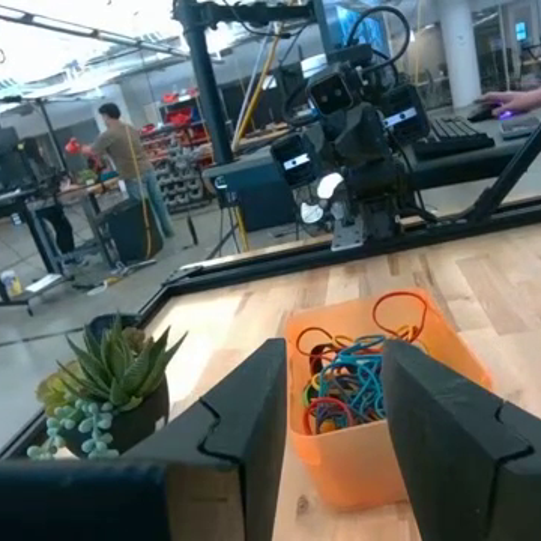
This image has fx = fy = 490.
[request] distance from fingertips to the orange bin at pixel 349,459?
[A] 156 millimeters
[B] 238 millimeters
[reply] [A]
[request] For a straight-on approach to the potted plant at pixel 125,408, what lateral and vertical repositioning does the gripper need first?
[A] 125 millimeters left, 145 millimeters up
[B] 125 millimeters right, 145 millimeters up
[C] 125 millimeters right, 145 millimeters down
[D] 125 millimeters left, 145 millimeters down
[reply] [D]
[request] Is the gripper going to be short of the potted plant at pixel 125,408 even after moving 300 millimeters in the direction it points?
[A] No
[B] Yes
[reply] [A]
